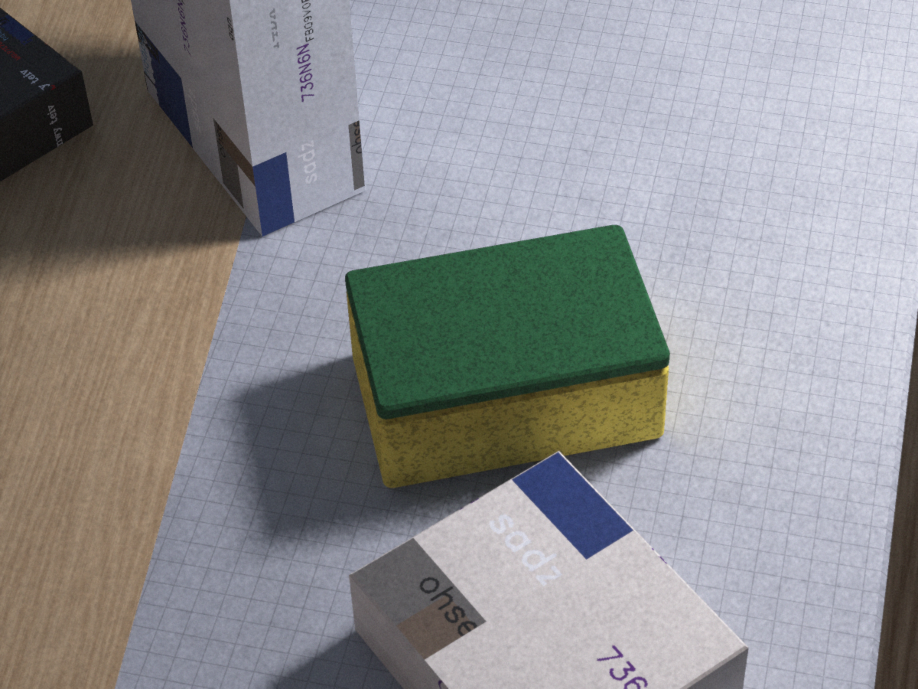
Report the depth value at the surface at (381, 305). Use m.
0.653 meters

what is distance of the surface at (13, 24) to the camera
Use m.
0.766 meters

Checking: how far is the surface at (355, 118) from my camera right now, in m?
0.716 meters

what depth is the sponge at (506, 354) at
Use m.
0.638 meters

please estimate depth for the surface at (512, 530)
Use m.
0.608 meters

camera to the surface at (402, 301) distance pls
Use m.
0.654 meters

camera to the surface at (831, 346) distance pls
Use m.
0.691 meters

